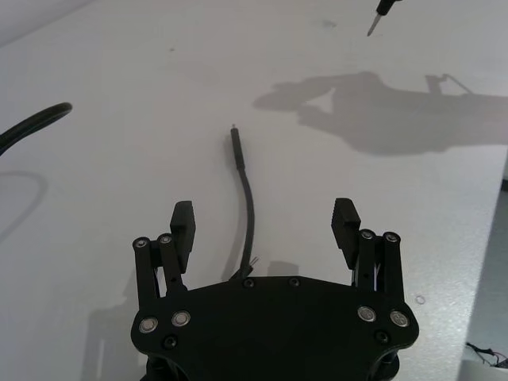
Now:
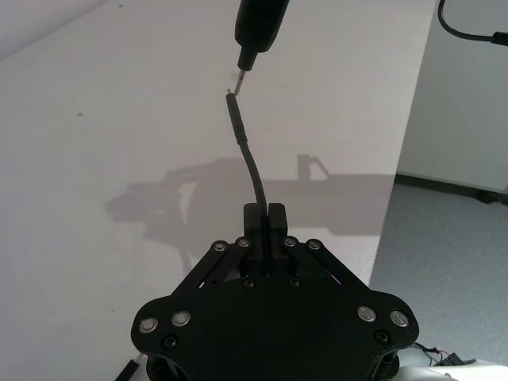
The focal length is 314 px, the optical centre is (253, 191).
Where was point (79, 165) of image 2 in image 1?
[162, 109]
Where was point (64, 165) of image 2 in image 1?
[148, 108]
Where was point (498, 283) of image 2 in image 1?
out of view
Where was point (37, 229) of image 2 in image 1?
[124, 162]
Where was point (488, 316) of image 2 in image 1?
out of view
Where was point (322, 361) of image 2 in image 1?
on the gripper
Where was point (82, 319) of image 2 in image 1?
hidden
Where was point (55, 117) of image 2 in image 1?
[138, 67]
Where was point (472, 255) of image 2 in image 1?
out of view
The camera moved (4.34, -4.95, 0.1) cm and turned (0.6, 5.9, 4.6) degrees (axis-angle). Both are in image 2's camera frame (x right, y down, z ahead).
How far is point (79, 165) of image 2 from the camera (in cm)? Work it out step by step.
Same point in image 1: (162, 109)
Lens distortion: small
Corrected for the turn = (162, 109) rotated by (-0.6, -5.9, -4.6) degrees = (120, 119)
Shift in y = 119 - 165 = -46 px
Pixels from centre = 119 - 191 = -72 px
Depth = (focal length · move down - pixels from centre · move ahead) / shift = (314 · (-4.95) - (-72) · 0.1) / (-46) = (-1554.3 - (-7.2)) / (-46) = -1547.1 / (-46) = 33.6 cm
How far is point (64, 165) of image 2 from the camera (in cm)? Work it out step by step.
Same point in image 1: (148, 108)
Lens distortion: small
Corrected for the turn = (148, 108) rotated by (-0.6, -5.9, -4.6) degrees = (104, 118)
Shift in y = 118 - 165 = -47 px
Pixels from centre = 118 - 191 = -73 px
Depth = (focal length · move down - pixels from centre · move ahead) / shift = (314 · (-4.95) - (-73) · 0.1) / (-47) = (-1554.3 - (-7.3)) / (-47) = -1547 / (-47) = 32.9 cm
